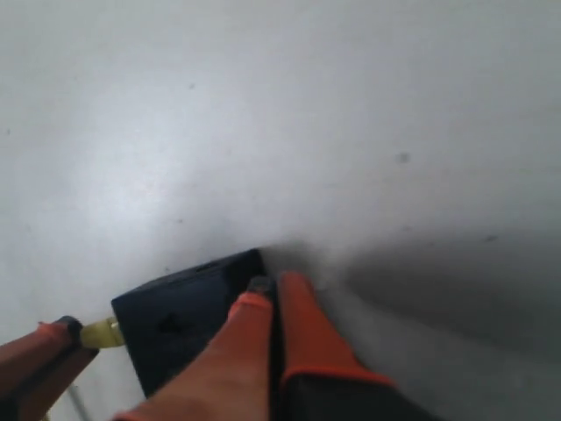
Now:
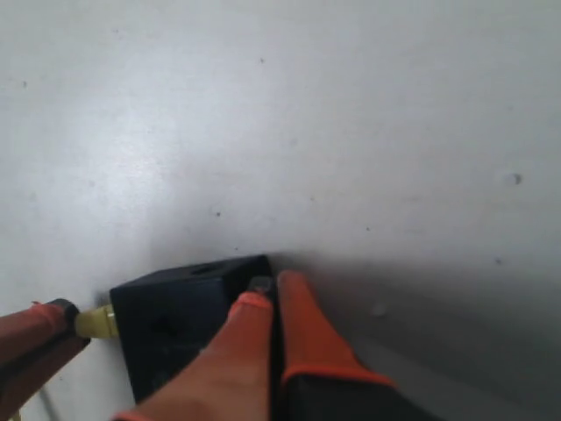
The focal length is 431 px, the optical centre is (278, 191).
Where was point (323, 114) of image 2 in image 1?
[244, 125]
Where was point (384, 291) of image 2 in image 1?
[315, 269]
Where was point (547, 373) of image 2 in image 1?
[450, 318]
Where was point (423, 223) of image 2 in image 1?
[334, 206]
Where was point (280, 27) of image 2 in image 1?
[198, 57]
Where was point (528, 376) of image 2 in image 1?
[435, 324]
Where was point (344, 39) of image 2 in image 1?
[248, 60]
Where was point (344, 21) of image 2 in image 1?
[247, 45]
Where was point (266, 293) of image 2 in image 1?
on the gripper
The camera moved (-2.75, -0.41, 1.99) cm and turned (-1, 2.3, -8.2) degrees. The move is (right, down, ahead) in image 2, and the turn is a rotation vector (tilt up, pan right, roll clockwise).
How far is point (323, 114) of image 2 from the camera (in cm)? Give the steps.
Match in image 1: (244, 125)
Lens distortion: small
With the camera's turn undone = (244, 125) rotated by (1, -2.3, 8.2) degrees = (237, 112)
Parallax in x = 237 - 323 = -86 px
Pixels from centre = 237 - 278 = -41 px
Depth = (focal length * move right - pixels from centre * move ahead) / parallax = (431 * (-2.75) - (-41) * 1.99) / (-86) = (-1185.25 - (-81.59)) / (-86) = -1103.66 / (-86) = 12.8 cm
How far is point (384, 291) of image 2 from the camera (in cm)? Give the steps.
Match in image 1: (315, 269)
Lens distortion: small
With the camera's turn undone = (315, 269) rotated by (1, -2.3, 8.2) degrees = (287, 264)
Parallax in x = 287 - 384 = -97 px
Pixels from centre = 287 - 278 = 9 px
Depth = (focal length * move right - pixels from centre * move ahead) / parallax = (431 * (-2.75) - 9 * 1.99) / (-97) = (-1185.25 - 17.91) / (-97) = -1203.16 / (-97) = 12.4 cm
